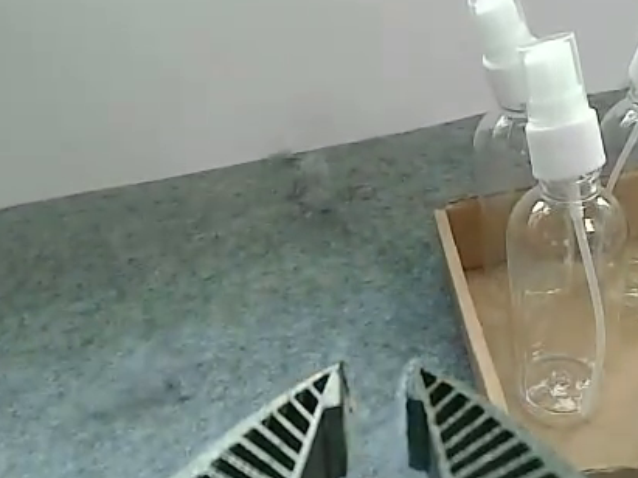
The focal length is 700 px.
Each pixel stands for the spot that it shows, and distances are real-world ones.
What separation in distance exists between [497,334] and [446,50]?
21.1 cm

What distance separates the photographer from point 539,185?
0.23 metres

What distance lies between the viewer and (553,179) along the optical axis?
0.711ft

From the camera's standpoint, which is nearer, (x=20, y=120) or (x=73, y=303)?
(x=73, y=303)

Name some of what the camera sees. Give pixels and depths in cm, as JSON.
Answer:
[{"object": "pale wall", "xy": [197, 28], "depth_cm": 43.2}]

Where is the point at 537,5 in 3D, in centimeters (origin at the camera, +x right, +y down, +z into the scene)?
(13.5, -14.4, 43.0)

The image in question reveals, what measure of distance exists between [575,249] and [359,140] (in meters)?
0.27

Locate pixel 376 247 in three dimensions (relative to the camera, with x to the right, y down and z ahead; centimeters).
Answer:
(3.1, 0.5, 38.1)

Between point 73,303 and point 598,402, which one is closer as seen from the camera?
point 598,402

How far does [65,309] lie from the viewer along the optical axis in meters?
0.39

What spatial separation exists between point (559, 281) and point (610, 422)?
0.227 feet

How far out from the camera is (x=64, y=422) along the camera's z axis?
0.32 m

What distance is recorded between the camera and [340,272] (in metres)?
0.37

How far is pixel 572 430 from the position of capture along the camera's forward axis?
0.26m

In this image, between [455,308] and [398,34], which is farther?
[398,34]

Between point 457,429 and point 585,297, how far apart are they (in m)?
0.15

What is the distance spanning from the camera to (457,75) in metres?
0.45

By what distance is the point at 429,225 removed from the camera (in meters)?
0.39
